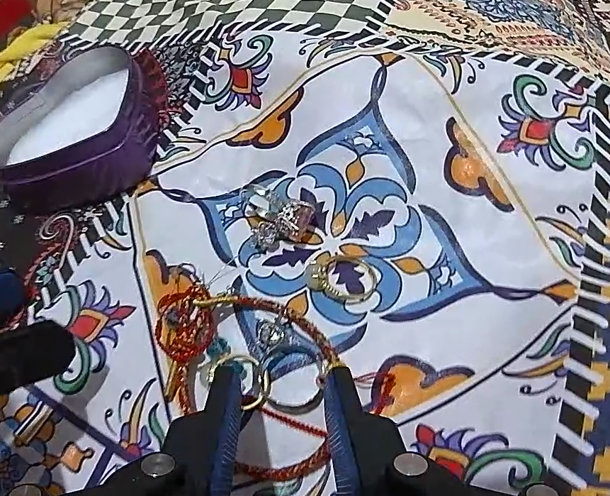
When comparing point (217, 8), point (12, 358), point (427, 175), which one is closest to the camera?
point (12, 358)

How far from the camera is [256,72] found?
0.201 metres

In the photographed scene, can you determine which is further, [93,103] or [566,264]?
[93,103]

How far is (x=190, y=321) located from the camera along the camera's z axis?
151 mm

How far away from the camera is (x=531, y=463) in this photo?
0.093m

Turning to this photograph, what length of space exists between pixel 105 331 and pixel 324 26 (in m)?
0.176

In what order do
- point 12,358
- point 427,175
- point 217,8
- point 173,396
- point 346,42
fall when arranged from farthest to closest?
1. point 217,8
2. point 346,42
3. point 427,175
4. point 173,396
5. point 12,358

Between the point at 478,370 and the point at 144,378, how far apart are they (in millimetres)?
112

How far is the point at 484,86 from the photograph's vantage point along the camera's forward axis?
0.167 meters

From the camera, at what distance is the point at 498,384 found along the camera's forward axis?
0.397 feet

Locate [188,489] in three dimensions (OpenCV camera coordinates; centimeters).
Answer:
(-2.0, 4.3, 6.8)

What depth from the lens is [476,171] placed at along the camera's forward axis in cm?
16.2

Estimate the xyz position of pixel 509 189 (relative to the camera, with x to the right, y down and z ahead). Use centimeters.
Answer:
(8.0, -2.3, 15.6)

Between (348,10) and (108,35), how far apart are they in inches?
7.25

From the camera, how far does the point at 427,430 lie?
120 mm

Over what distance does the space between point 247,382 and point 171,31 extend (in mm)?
227

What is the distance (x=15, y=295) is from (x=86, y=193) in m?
0.060

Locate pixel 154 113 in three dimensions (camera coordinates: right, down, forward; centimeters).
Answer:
(-7.7, -7.0, 20.9)

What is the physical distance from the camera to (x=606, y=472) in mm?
79

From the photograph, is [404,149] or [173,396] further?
[404,149]

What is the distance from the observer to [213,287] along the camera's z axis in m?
0.158

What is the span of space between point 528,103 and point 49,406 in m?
0.227

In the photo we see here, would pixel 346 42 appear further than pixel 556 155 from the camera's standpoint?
Yes
